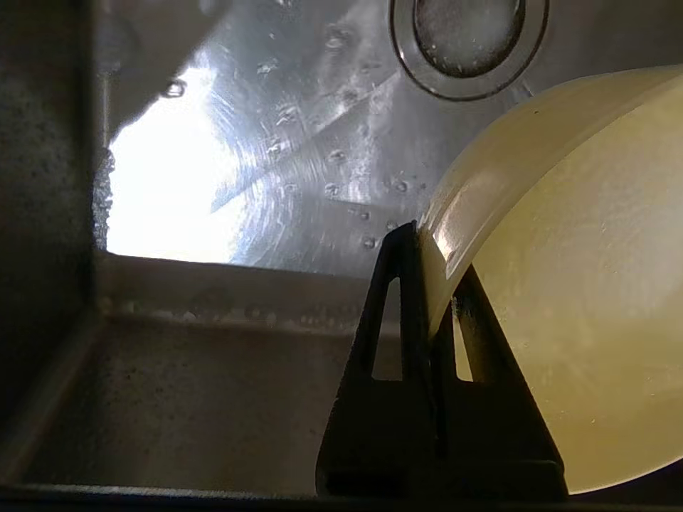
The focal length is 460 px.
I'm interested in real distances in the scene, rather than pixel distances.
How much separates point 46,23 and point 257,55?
0.388ft

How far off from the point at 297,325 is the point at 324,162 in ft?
0.463

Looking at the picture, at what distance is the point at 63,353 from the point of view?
12.92 inches

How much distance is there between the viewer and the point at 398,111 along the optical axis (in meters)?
0.346

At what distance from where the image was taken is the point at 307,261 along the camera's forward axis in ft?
1.271

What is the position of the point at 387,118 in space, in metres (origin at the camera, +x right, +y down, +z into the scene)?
(0.035, -0.104, 0.348)

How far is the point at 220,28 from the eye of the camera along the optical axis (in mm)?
305

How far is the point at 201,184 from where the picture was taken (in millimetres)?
348

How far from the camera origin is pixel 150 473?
0.286 m

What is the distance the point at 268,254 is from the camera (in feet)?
1.247

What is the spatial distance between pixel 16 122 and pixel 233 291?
191 millimetres

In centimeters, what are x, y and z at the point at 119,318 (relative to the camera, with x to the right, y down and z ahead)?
(-17.5, 5.0, 37.4)

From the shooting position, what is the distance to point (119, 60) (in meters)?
0.304

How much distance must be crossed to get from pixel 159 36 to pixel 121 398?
0.791 ft

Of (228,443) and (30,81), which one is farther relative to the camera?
(228,443)

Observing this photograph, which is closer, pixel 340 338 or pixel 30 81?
pixel 30 81

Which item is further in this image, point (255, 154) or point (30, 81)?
point (255, 154)

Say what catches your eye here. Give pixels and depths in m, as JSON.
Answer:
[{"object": "drain strainer", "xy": [469, 35], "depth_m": 0.329}]
